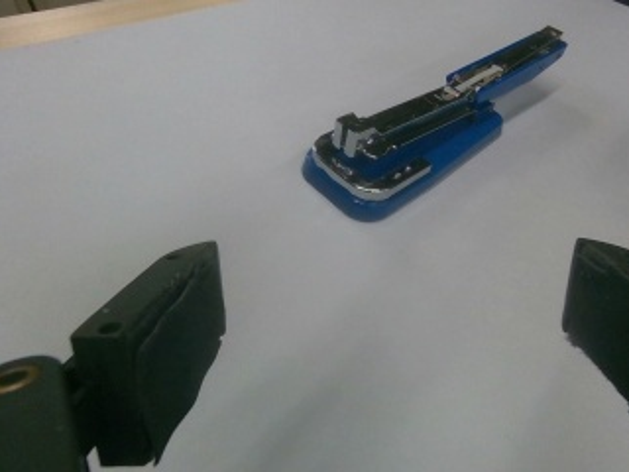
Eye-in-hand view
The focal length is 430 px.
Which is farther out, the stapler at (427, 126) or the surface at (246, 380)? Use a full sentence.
Given the stapler at (427, 126) and the surface at (246, 380), the farther one from the lens is the stapler at (427, 126).
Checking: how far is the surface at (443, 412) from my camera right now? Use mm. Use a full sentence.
From the viewpoint of this photo, the surface at (443, 412) is 155 millimeters away.
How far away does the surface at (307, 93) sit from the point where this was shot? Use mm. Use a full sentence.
Along the camera's viewing axis, the surface at (307, 93) is 291 millimeters out.
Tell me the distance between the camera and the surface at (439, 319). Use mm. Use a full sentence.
Along the camera's viewing axis, the surface at (439, 319) is 181 millimeters out.
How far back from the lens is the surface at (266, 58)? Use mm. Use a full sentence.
In this image, the depth of the surface at (266, 58) is roughly 318 millimeters.
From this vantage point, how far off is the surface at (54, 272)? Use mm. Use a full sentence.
In camera coordinates, the surface at (54, 272) has a depth of 189 millimeters.
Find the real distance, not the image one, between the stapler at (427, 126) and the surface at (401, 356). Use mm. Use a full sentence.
distance from the stapler at (427, 126) to the surface at (401, 356) is roughly 130 millimeters
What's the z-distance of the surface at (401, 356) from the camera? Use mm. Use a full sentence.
From the lens, the surface at (401, 356) is about 169 millimeters away.
